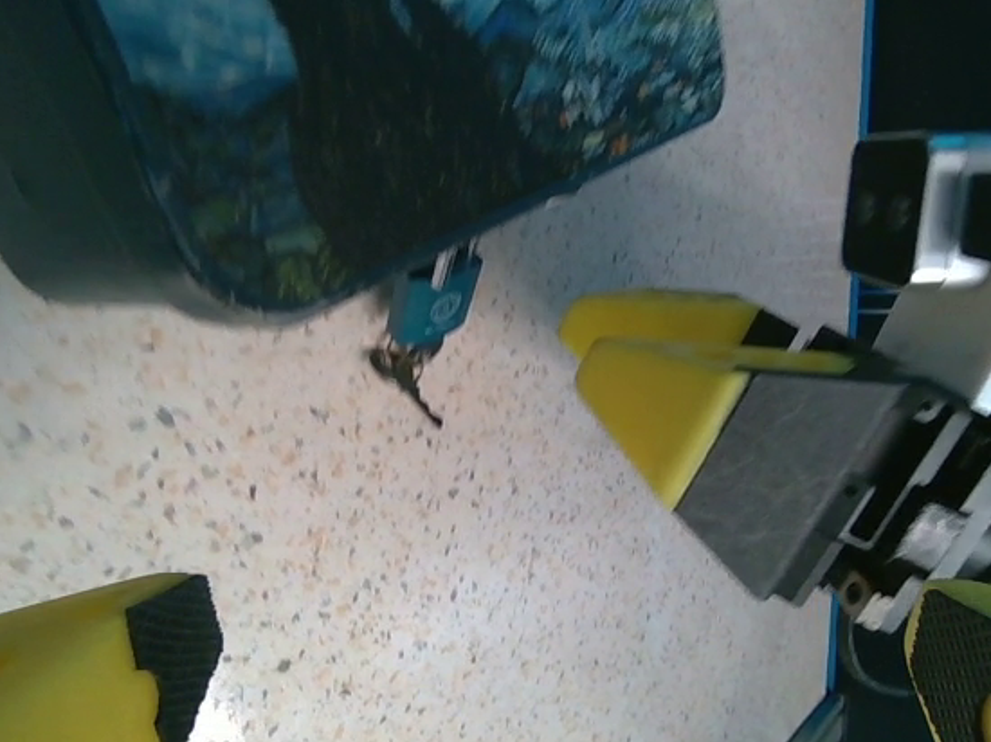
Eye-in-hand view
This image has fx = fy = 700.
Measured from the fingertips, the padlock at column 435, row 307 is 4.4 inches away.
